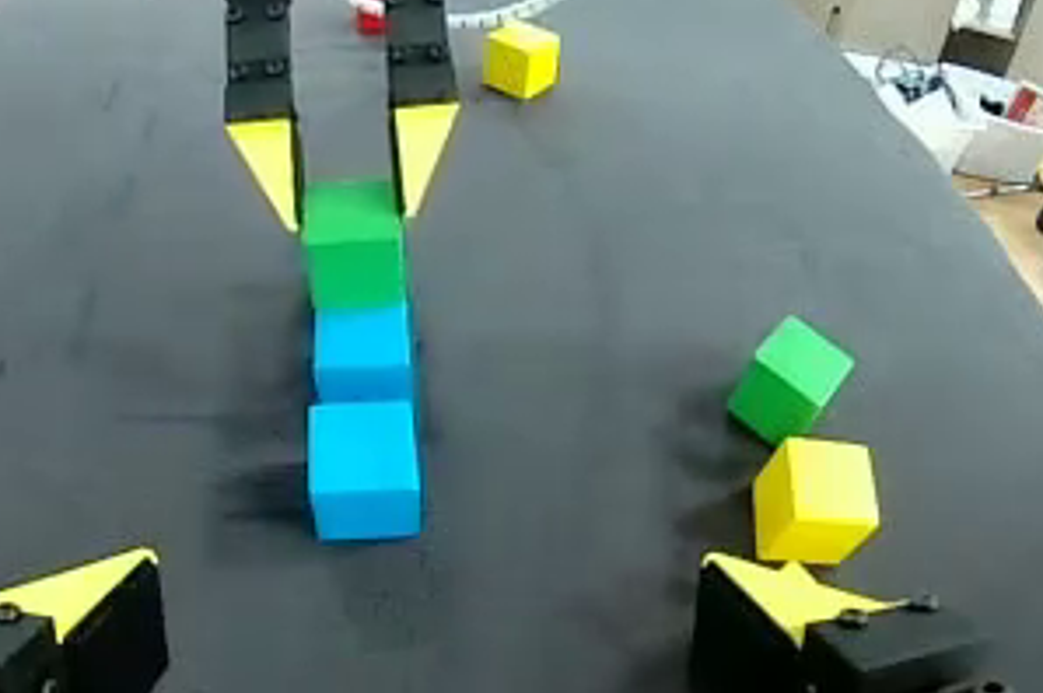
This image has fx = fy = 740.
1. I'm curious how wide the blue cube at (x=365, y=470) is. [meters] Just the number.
0.030
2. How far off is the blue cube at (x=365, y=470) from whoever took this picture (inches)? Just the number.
7.9
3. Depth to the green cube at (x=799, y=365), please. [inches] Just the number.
9.0
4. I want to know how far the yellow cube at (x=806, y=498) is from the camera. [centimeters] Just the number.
19.3
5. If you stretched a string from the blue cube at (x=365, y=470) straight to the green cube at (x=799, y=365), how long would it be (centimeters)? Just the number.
15.0
